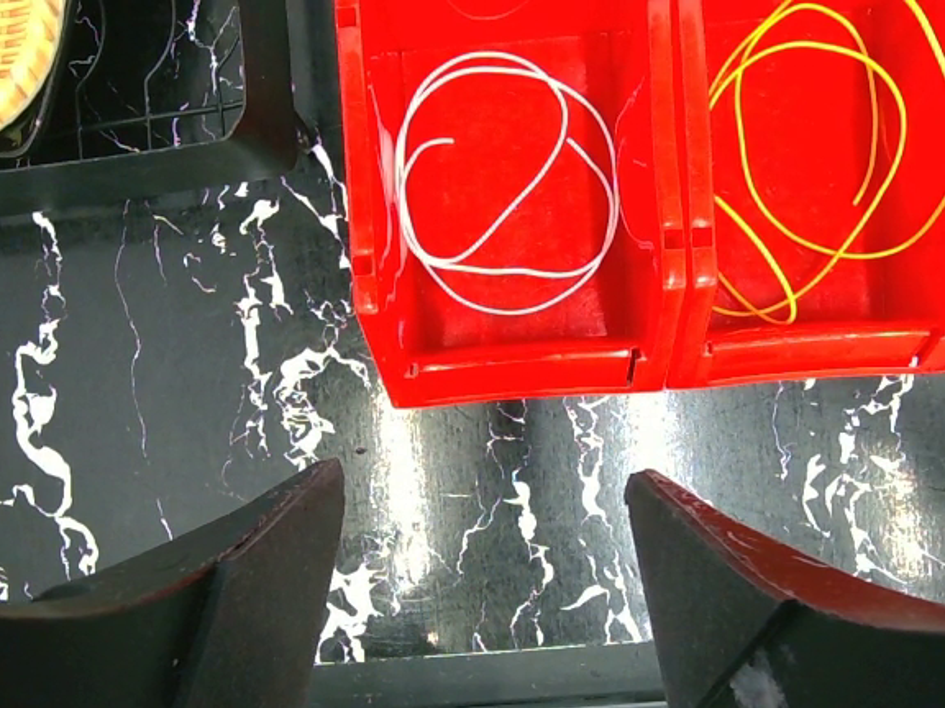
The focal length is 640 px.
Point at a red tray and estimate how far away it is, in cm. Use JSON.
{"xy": [471, 189], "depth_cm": 30.2}
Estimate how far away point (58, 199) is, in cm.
29.1
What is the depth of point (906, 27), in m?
0.27
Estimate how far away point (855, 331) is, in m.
0.26
